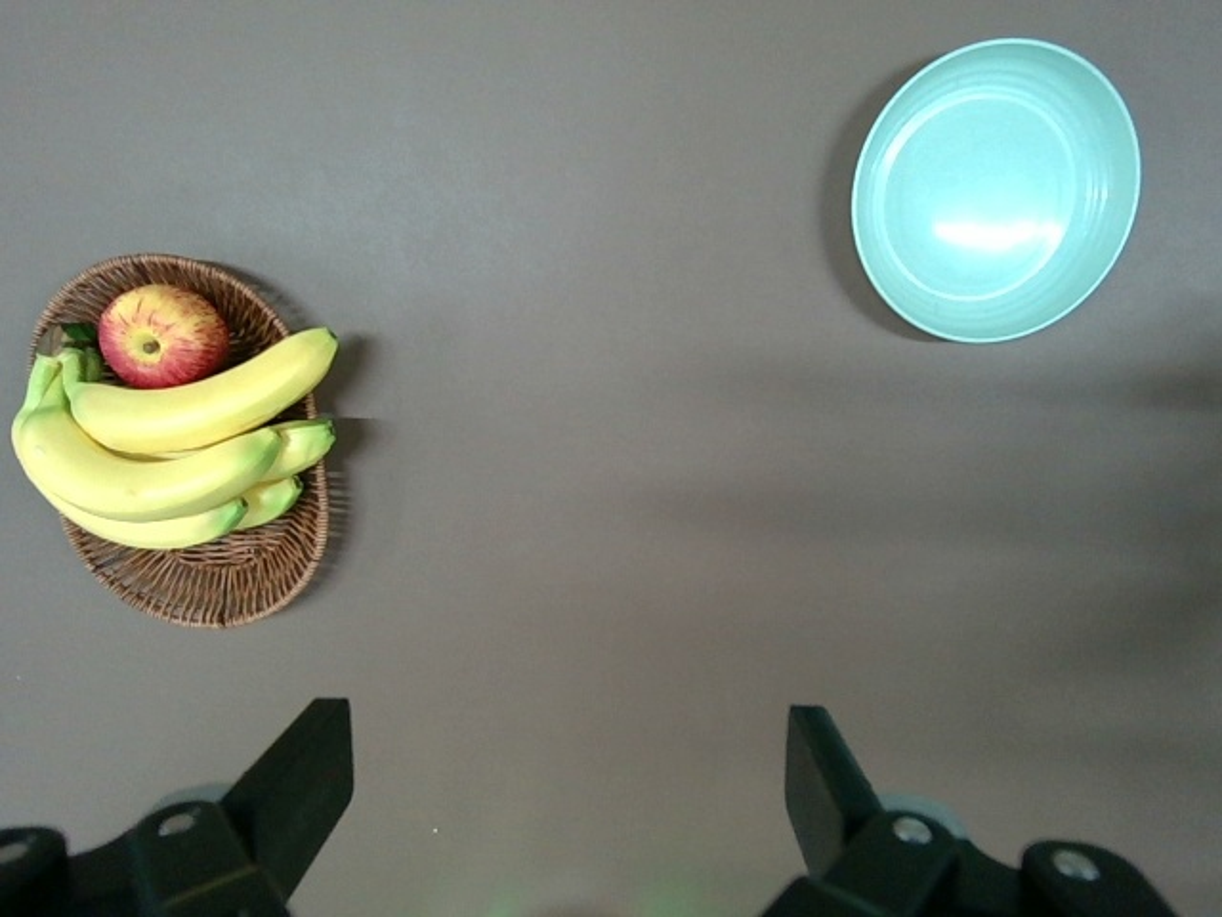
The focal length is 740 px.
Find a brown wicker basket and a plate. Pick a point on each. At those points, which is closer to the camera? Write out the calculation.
Brown wicker basket: pixel (239, 577), depth ≈ 57.8 cm
Plate: pixel (999, 167), depth ≈ 51.9 cm
Depths: 51.9 < 57.8
Closer: plate
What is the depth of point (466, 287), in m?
0.54
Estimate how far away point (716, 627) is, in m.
0.60
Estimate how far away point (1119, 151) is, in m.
0.50
